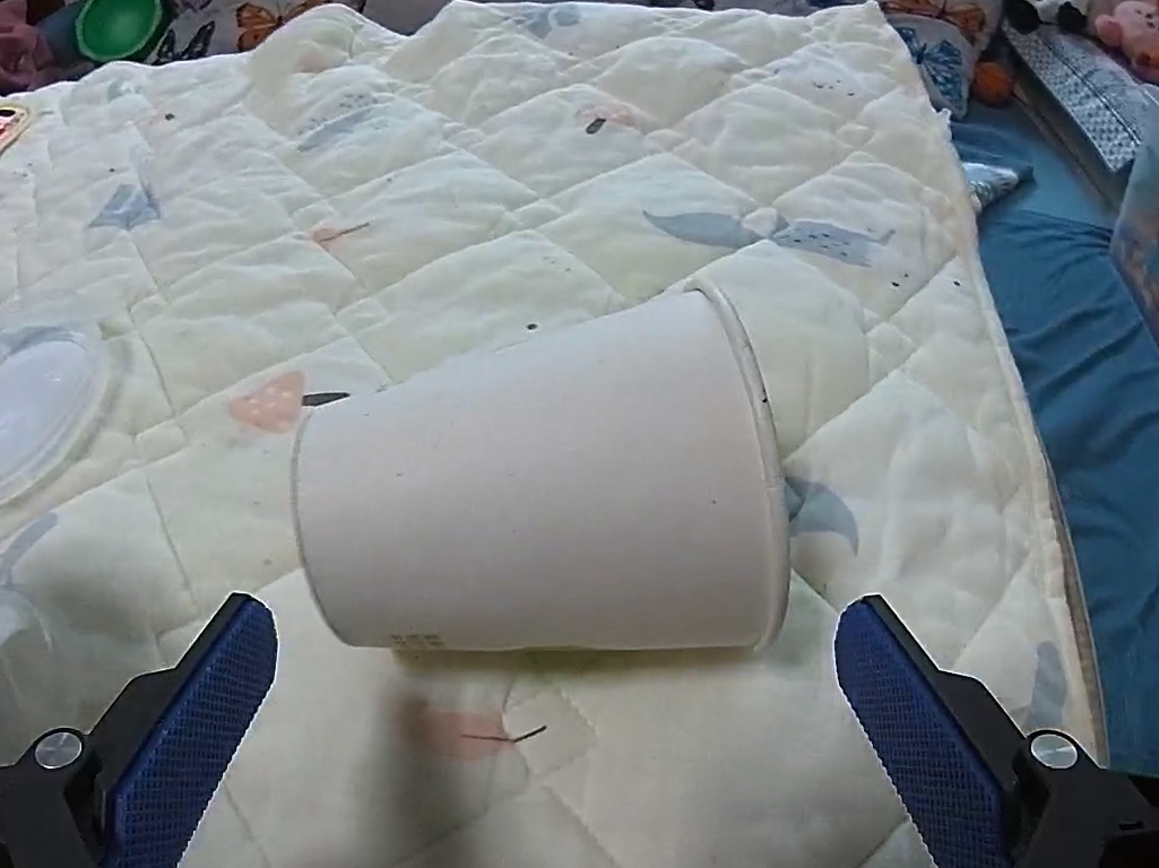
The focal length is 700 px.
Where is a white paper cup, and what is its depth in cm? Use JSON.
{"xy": [545, 496], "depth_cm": 11.4}
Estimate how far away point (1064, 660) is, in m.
0.14
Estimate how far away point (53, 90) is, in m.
0.43
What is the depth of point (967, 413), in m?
0.19
